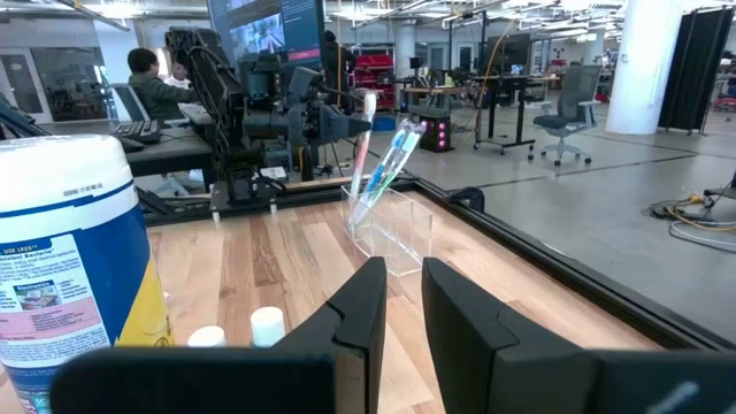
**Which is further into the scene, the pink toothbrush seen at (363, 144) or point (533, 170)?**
Point (533, 170).

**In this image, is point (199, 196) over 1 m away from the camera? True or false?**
False.

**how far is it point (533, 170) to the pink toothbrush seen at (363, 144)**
4.02 m.

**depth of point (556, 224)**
2.79 m.

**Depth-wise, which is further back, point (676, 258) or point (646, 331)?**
Point (676, 258).

